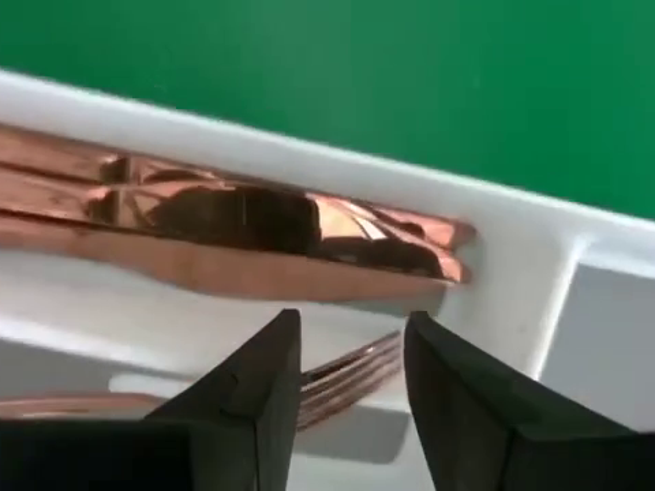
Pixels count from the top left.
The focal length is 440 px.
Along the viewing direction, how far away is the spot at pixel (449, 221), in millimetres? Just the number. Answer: 139
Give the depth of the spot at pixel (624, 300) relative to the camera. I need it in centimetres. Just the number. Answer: 17
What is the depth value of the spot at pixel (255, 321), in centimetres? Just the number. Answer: 14
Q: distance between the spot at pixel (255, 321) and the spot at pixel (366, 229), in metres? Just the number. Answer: 0.05
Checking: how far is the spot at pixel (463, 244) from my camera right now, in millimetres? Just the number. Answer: 141
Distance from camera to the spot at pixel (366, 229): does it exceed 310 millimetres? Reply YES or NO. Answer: NO.
